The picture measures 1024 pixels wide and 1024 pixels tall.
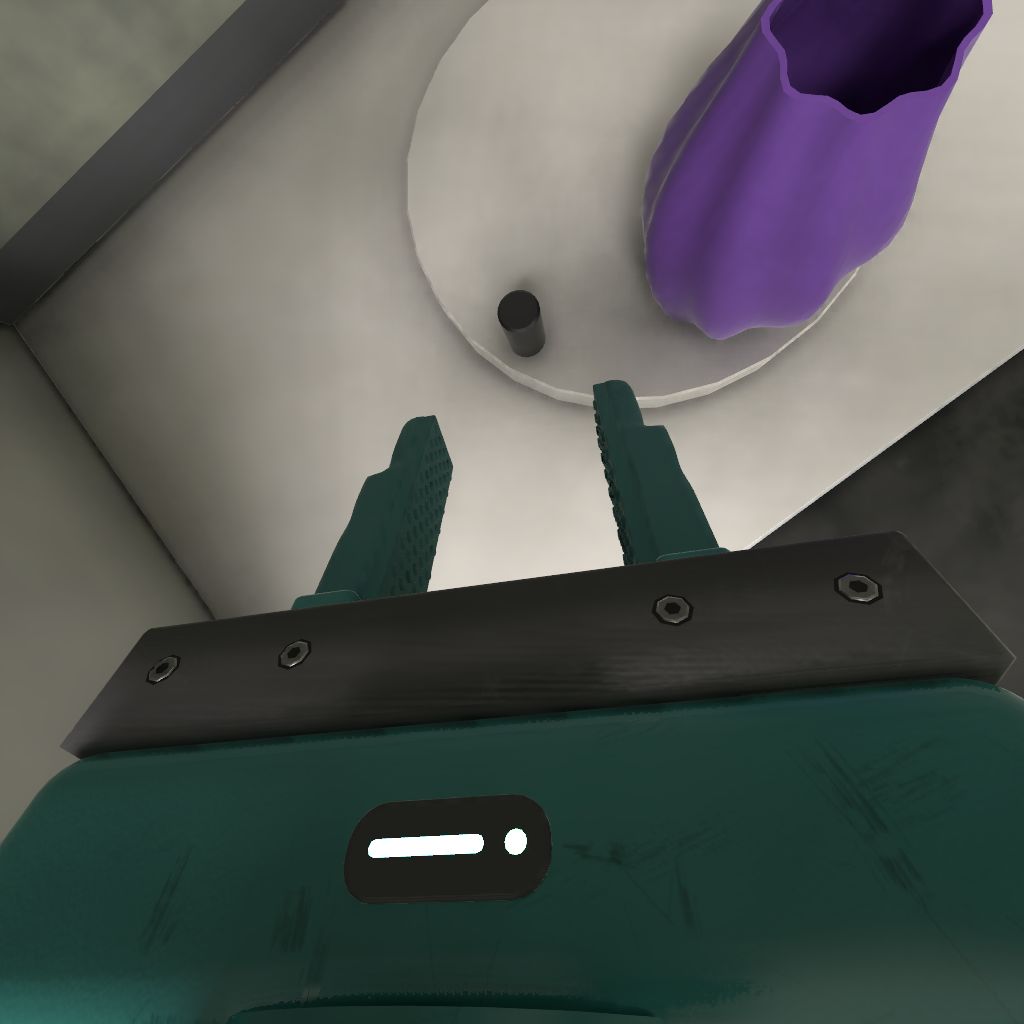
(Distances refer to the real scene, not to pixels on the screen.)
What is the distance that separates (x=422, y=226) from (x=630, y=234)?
0.297 ft

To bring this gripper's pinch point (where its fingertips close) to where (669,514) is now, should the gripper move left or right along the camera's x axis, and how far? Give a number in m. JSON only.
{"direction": "right", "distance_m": 0.027}

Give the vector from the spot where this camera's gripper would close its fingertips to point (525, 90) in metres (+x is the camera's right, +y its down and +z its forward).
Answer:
(0.004, -0.155, 0.059)

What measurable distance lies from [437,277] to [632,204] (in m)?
0.087

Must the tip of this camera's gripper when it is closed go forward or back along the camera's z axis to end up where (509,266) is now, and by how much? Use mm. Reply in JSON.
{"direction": "forward", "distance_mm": 59}

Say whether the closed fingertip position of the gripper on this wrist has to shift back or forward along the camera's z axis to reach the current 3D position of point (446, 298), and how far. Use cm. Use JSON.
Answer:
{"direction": "forward", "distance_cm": 6.3}

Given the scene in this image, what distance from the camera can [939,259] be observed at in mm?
204

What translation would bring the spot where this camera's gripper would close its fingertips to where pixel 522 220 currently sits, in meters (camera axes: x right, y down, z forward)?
(0.002, -0.099, 0.059)

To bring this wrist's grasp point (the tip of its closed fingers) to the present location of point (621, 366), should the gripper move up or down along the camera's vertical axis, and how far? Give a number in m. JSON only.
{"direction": "up", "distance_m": 0.035}

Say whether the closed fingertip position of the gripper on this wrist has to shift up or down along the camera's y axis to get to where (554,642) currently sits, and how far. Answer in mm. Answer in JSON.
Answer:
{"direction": "down", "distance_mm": 42}

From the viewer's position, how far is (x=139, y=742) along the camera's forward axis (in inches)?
2.42

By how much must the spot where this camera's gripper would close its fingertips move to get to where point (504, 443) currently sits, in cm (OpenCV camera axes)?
(-0.6, -0.6, 8.0)

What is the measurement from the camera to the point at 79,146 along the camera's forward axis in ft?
0.728

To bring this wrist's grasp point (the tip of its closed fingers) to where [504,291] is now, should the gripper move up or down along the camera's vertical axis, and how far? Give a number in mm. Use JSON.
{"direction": "up", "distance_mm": 69}

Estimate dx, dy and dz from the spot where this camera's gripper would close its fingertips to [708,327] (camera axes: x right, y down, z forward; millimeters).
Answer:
(66, -38, 18)

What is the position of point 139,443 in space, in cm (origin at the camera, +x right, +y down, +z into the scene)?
(-19.7, -3.6, 25.8)

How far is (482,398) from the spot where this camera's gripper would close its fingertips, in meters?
0.087

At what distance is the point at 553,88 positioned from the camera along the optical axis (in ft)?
0.681

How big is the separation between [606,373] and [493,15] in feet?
0.541

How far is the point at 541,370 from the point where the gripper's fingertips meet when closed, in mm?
68
